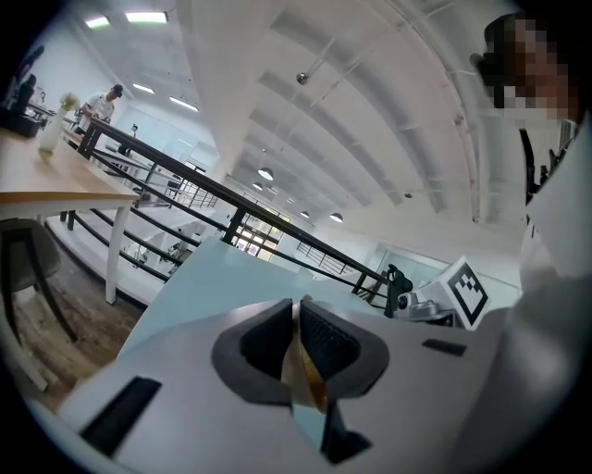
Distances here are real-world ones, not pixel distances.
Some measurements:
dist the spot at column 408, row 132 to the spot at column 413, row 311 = 3.67 m
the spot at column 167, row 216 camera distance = 2.47 m
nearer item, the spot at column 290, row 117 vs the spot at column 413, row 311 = the spot at column 413, row 311
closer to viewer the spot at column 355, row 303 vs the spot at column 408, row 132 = the spot at column 355, row 303
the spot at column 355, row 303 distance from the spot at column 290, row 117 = 4.55 m
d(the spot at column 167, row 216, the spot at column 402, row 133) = 5.43 m
